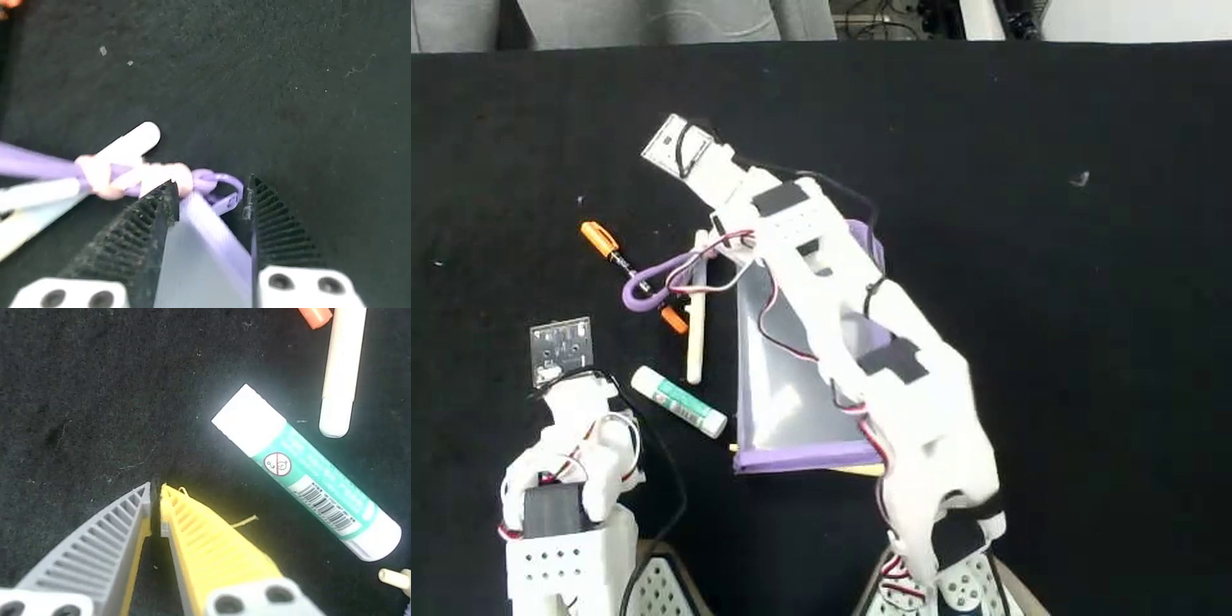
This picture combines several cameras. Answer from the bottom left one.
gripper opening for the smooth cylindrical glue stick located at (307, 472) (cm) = 1.8
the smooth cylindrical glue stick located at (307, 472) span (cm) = 8.0
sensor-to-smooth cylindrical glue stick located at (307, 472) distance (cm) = 11.6
